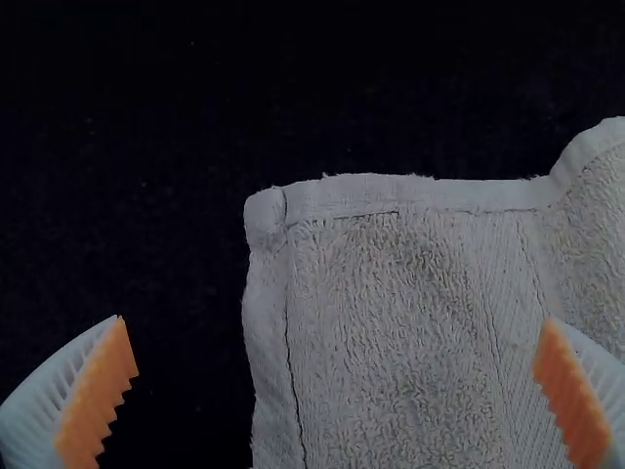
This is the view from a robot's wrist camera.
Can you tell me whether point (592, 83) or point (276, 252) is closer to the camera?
point (276, 252)

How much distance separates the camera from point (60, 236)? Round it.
13 cm

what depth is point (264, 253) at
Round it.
13 cm

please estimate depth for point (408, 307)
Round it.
13 cm

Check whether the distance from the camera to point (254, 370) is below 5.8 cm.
no

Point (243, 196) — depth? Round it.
14 cm

